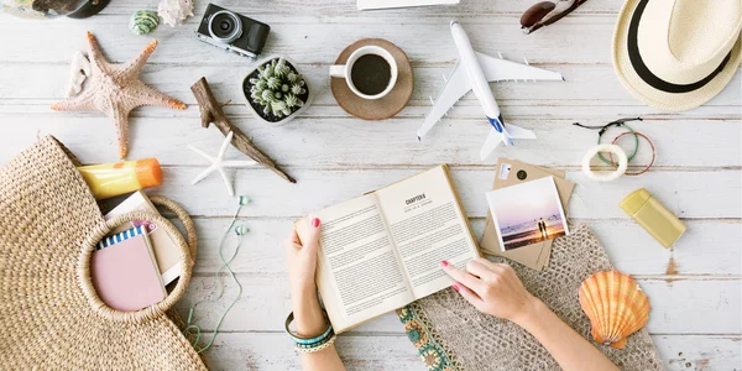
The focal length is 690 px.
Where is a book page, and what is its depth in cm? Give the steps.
Location: (358, 264)
Opposite edges: (348, 202), (366, 319)
Size in pixels = √((366 − 348)² + (319 − 202)²) = 118 px
Actual size ≈ 19.1 cm
Depth = focal length × actual size ÷ size in pixels = 690 × 19.1 ÷ 118 = 111.7 cm
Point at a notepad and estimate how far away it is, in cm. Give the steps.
Location: (155, 234)
Opposite edges: (126, 198), (179, 275)
Size in pixels = √((179 − 126)² + (275 − 198)²) = 93 px
Actual size ≈ 15.2 cm
Depth = focal length × actual size ÷ size in pixels = 690 × 15.2 ÷ 93 = 112.8 cm
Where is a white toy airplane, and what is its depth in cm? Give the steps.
Location: (479, 83)
Opposite edges: (452, 21), (522, 137)
Size in pixels = √((522 − 452)² + (137 − 21)²) = 135 px
Actual size ≈ 22.4 cm
Depth = focal length × actual size ÷ size in pixels = 690 × 22.4 ÷ 135 = 114.5 cm
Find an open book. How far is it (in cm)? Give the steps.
Location: (390, 247)
Opposite edges: (320, 294), (459, 200)
Size in pixels = √((459 − 320)² + (294 − 200)²) = 168 px
Actual size ≈ 27.1 cm
Depth = focal length × actual size ÷ size in pixels = 690 × 27.1 ÷ 168 = 111.3 cm
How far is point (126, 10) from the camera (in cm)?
116.4
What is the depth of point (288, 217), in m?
1.157
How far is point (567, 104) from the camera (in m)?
1.153
